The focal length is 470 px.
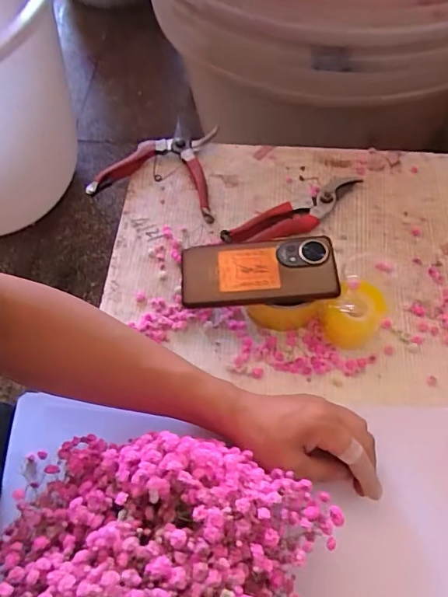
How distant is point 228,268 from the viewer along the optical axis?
50.3cm

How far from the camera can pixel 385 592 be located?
41.7 centimetres

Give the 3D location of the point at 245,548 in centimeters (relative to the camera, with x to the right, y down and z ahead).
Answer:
(1.6, 18.3, 34.6)

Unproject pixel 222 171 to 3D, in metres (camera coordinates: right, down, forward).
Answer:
(-0.003, -0.172, 0.639)

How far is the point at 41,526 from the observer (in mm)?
371

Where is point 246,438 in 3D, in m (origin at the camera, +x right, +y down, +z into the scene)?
(0.019, 0.122, 0.411)

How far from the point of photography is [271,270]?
1.633 ft

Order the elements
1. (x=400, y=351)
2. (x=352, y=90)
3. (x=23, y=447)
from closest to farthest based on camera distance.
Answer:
(x=23, y=447), (x=400, y=351), (x=352, y=90)

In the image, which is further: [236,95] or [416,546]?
[236,95]

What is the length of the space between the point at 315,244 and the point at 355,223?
0.12 meters

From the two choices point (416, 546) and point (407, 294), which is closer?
point (416, 546)

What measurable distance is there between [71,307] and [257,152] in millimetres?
369

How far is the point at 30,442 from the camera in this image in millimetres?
462

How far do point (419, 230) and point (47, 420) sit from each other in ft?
1.58

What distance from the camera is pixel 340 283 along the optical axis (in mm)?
487

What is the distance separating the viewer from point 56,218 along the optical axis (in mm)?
1429

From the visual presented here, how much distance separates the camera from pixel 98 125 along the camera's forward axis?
1682 mm

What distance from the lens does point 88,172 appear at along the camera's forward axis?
153.5 centimetres

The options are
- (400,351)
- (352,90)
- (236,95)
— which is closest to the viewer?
(400,351)

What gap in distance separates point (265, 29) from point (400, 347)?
1.624ft

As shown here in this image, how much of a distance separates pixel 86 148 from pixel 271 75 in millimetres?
977

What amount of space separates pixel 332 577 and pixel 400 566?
6.1 cm

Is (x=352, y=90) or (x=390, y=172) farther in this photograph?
(x=352, y=90)
